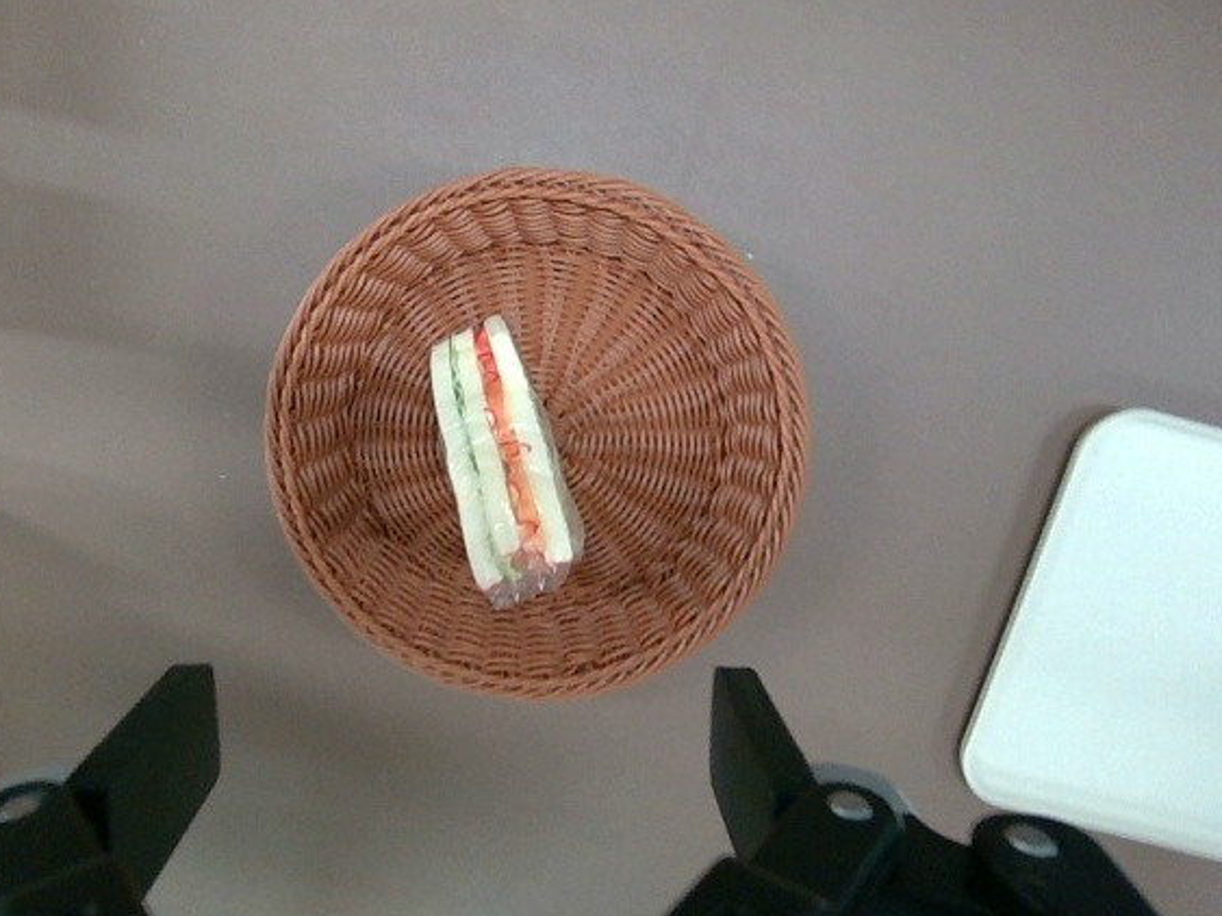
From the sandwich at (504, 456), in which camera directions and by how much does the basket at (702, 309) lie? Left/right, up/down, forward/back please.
right 10.8 cm / up 7.9 cm / forward 5.4 cm
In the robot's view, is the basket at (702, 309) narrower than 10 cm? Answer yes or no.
no
